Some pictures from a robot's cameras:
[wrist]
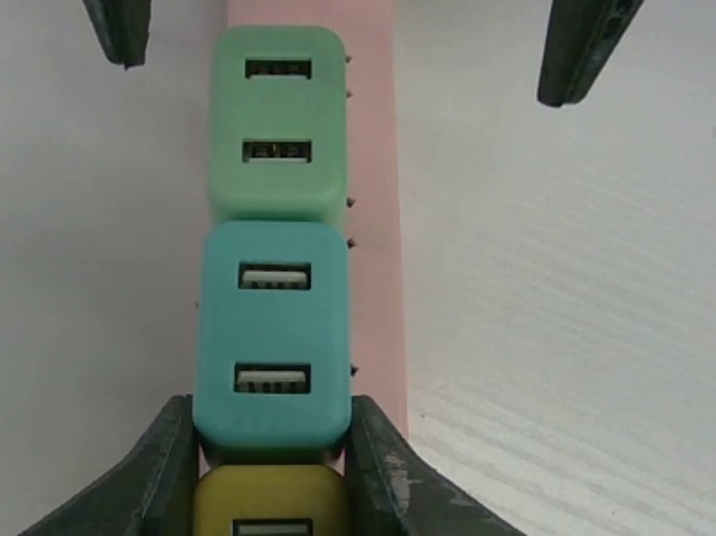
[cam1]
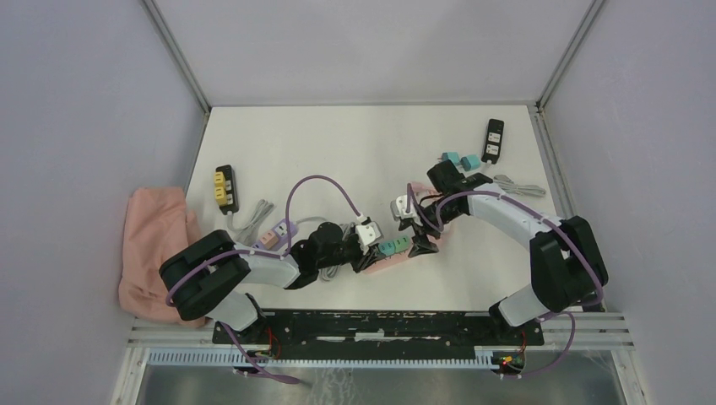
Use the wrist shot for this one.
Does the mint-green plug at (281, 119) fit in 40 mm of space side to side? yes
